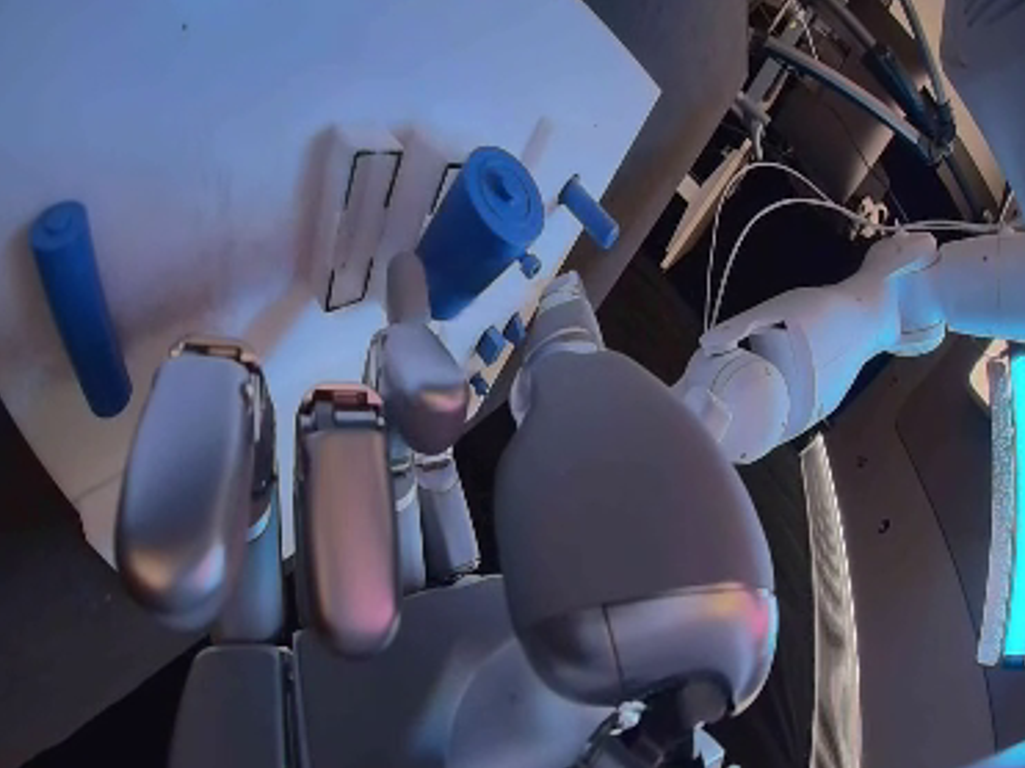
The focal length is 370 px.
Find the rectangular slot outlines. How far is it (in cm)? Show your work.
Location: (366, 227)
Edge pixels: (342, 307), (379, 149)
Size in pixels = √((379 − 342)² + (307 − 149)²) = 162 px
Actual size ≈ 5.4 cm
Distance from the camera = focal length × actual size ÷ size in pixels = 370 × 5.4 ÷ 162 = 12.3 cm
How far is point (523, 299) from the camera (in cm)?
32.0
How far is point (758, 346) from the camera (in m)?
0.307
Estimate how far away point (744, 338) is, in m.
0.318
